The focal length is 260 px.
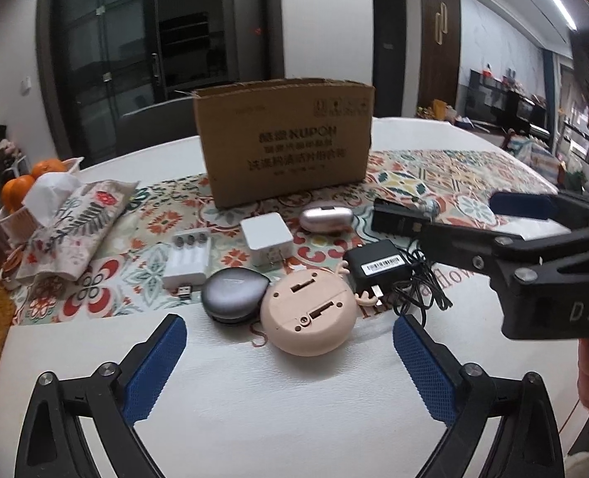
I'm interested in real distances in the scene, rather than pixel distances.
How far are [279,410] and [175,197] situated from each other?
0.34m

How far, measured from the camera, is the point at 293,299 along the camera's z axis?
0.18m

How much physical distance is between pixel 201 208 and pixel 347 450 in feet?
1.06

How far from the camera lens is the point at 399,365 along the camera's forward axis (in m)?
0.17

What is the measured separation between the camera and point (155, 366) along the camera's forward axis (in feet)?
0.25

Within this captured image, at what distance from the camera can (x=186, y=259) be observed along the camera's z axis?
25.1cm

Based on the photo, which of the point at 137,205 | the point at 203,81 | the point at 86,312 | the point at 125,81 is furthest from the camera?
the point at 203,81

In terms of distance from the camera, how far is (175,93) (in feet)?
8.62

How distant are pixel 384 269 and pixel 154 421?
0.714 ft

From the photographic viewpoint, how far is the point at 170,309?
209mm

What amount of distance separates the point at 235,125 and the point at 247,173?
0.206 feet

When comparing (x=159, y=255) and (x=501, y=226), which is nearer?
(x=159, y=255)

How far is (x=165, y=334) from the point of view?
0.289ft

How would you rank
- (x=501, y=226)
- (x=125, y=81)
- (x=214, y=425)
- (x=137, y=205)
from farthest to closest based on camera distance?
(x=125, y=81), (x=137, y=205), (x=501, y=226), (x=214, y=425)

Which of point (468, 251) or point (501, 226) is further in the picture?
point (501, 226)

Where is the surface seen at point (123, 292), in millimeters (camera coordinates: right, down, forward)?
(-179, 56, 221)

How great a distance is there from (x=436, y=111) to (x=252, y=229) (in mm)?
2833

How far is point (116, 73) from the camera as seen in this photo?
1016 millimetres

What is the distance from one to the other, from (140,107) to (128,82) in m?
0.20

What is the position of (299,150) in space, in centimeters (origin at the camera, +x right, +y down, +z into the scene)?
(0.7, -11.0, 30.2)

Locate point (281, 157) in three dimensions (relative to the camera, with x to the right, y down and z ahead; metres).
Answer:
(-0.016, -0.099, 0.300)

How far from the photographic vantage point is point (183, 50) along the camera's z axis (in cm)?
239.7

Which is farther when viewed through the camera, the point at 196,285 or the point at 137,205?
the point at 137,205
